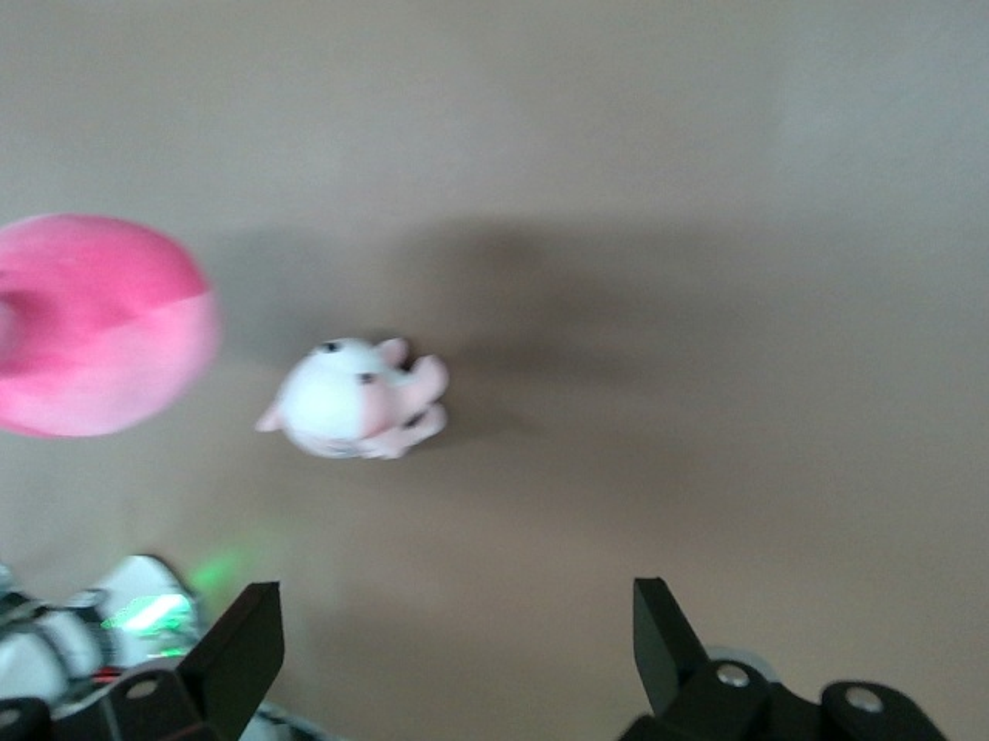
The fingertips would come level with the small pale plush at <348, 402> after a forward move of 38 centimetres.
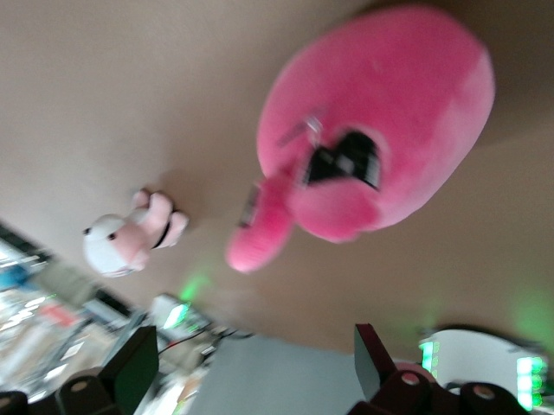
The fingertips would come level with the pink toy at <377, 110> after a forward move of 4 centimetres.
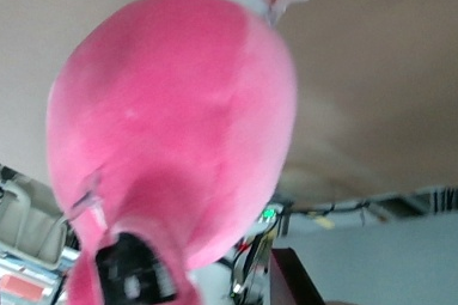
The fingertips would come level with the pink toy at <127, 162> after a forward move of 10 centimetres.
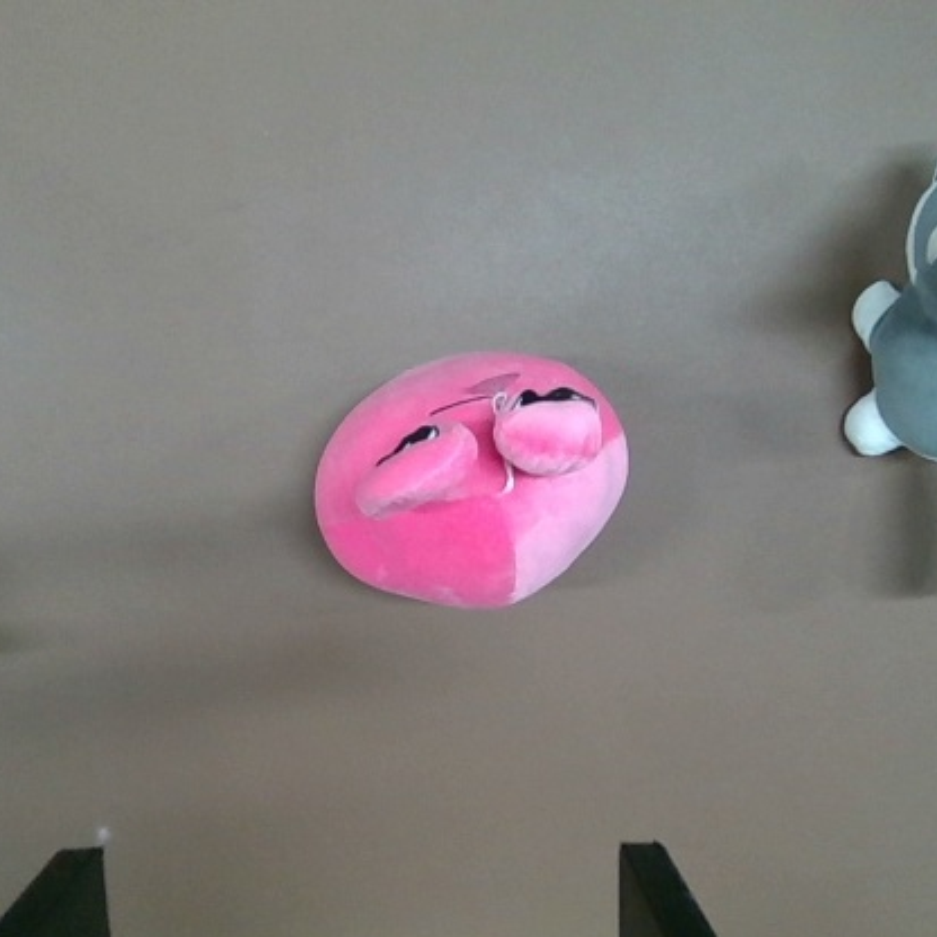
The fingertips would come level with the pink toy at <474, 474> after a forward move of 28 centimetres.
